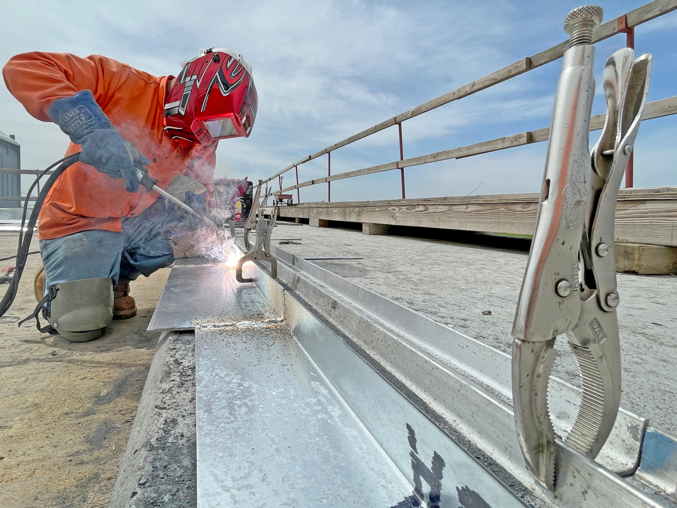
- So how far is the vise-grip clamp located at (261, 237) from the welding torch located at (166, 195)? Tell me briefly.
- Somewhere around 53.7 centimetres.
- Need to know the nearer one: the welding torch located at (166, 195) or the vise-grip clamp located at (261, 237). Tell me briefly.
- Closer: the vise-grip clamp
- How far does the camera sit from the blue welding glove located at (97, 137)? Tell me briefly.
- 112.0 centimetres.
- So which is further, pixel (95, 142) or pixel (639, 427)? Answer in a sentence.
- Pixel (95, 142), it's more distant.
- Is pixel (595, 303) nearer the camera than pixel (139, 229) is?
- Yes
